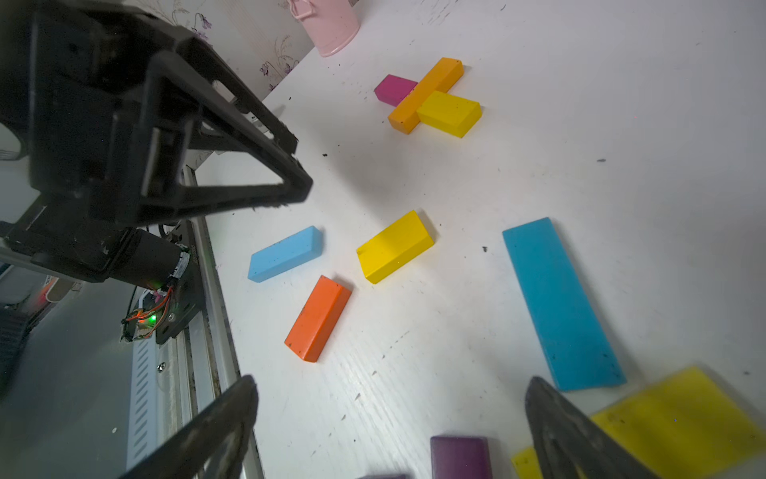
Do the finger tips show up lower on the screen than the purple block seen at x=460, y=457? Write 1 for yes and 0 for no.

0

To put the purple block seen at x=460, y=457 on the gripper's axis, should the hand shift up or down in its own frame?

down

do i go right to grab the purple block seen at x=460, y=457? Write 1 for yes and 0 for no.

1

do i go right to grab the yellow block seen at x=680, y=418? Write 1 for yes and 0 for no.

1

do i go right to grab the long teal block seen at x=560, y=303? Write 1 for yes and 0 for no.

1

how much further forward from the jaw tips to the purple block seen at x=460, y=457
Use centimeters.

1.4 centimeters

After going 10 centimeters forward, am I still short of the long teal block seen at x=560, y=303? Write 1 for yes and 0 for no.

0

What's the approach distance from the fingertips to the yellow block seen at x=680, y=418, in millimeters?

6 millimeters

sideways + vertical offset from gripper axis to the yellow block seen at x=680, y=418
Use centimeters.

right by 12.1 centimeters, down by 2.4 centimeters

